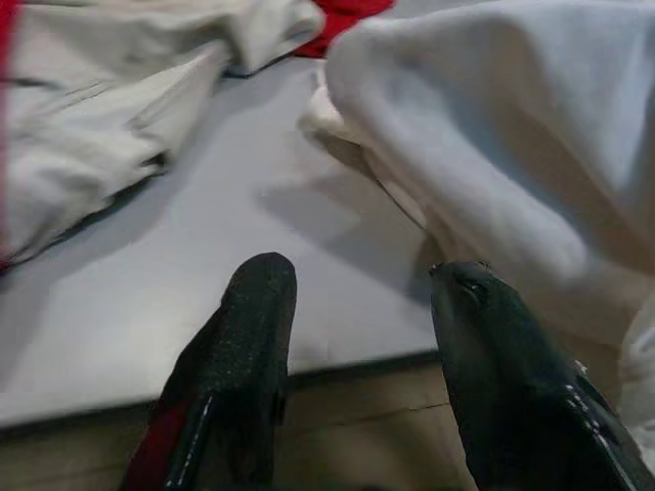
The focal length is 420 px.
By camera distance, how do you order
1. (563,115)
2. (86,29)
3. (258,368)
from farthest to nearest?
1. (86,29)
2. (563,115)
3. (258,368)

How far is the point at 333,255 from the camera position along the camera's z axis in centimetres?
22.6

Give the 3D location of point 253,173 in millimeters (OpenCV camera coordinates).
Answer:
(-51, -47, 274)

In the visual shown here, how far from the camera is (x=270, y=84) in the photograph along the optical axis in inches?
14.77

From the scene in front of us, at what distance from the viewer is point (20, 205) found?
193 millimetres

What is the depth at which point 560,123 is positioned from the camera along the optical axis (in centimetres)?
13.2

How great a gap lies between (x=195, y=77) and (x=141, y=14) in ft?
0.182

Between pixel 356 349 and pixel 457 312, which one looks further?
pixel 356 349

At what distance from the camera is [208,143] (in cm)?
29.5

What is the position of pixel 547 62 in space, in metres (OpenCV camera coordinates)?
(0.065, -0.055, 0.125)

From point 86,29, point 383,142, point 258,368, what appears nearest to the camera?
point 258,368

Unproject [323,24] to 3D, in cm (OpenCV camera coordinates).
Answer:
(-0.8, -22.9, 42.8)

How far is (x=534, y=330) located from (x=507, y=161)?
4.12 inches

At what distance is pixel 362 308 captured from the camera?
202mm

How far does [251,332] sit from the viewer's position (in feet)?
0.221

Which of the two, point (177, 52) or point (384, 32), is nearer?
point (384, 32)

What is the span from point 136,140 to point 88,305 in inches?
4.04

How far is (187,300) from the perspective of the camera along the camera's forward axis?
0.200 m

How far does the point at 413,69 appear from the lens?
0.152 metres

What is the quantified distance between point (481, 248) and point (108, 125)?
0.212 metres

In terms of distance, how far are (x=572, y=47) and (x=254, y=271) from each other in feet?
0.378

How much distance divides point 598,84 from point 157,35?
292 mm

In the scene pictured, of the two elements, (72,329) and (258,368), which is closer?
(258,368)
